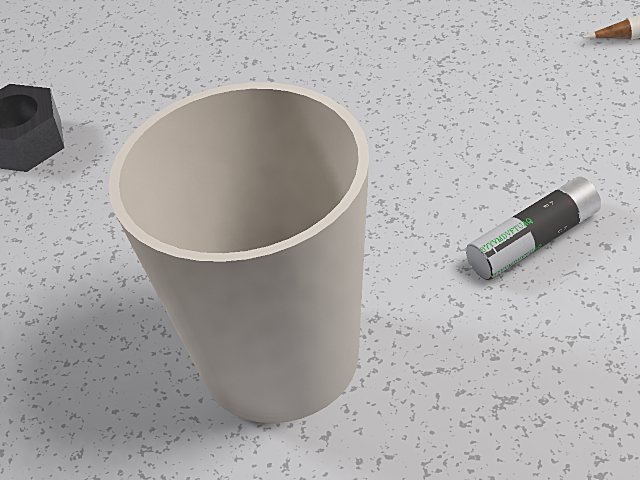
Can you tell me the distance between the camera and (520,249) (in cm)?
43.3

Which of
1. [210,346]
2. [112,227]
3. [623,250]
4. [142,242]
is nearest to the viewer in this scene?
[142,242]

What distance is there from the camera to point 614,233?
447 millimetres

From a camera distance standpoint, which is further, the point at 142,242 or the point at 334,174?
the point at 334,174

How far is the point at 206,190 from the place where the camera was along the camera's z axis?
0.404 meters

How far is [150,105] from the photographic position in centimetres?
52.7

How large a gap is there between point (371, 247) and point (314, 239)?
116mm

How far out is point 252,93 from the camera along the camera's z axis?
0.388 meters

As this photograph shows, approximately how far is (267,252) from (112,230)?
0.504 ft

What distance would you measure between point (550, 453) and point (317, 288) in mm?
91

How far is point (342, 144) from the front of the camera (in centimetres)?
37.8

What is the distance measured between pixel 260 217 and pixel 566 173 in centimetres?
12.4

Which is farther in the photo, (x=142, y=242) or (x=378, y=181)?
(x=378, y=181)

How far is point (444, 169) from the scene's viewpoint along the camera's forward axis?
1.574ft

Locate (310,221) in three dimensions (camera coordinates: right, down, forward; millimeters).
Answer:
(-3, -6, 412)

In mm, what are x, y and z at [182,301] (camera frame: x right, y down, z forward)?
(-39, 17, 361)

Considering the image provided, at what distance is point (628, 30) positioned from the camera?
51.5cm
